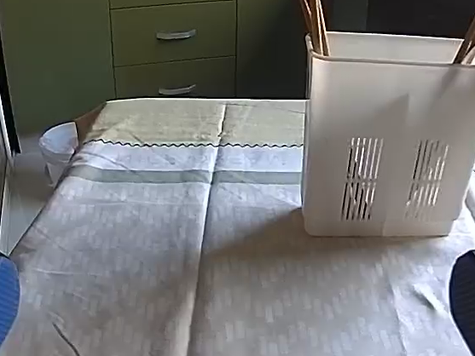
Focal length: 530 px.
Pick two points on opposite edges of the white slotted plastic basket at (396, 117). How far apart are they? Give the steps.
Physical span ≈ 16.7 cm
Opposite edges: (395, 235), (405, 35)
Span in the image = √((405 - 395)² + (235 - 35)²) = 200 px
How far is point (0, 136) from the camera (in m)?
1.720
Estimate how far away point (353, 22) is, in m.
1.902
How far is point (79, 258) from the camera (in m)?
0.396
